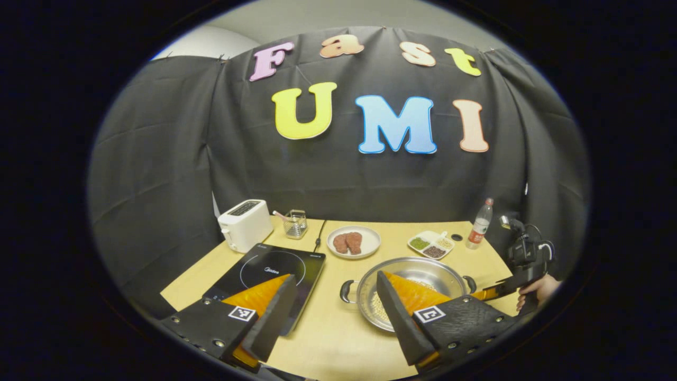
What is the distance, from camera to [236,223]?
55.6cm

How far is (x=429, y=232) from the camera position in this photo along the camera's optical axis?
26.17 inches

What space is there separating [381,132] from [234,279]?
0.897 meters

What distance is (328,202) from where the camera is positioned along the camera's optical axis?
2.950 feet

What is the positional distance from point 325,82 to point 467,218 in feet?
3.852

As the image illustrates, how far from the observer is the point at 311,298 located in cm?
40.1

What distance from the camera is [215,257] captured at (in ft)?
1.834

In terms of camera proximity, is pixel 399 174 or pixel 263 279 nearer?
pixel 263 279

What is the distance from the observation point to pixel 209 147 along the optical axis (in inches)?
35.52

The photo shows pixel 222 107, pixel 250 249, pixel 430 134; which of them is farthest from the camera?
pixel 222 107

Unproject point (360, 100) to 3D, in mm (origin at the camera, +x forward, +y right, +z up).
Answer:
(698, 110, 520)

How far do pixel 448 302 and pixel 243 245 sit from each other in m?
0.704

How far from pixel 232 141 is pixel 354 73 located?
2.806ft

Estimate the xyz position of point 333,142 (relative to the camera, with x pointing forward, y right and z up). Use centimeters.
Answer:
(79.2, -2.1, 29.6)

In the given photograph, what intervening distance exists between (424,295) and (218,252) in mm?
832

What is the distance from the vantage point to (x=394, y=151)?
0.752 m

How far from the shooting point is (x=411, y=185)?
793mm

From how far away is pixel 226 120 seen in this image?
33.28 inches

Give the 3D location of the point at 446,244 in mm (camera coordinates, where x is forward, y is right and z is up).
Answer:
(571, 452, -230)

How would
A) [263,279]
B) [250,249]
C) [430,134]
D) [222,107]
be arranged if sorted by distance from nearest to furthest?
1. [263,279]
2. [250,249]
3. [430,134]
4. [222,107]

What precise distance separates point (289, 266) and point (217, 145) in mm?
1033

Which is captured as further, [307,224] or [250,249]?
[307,224]

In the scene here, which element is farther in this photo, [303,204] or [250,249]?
[303,204]
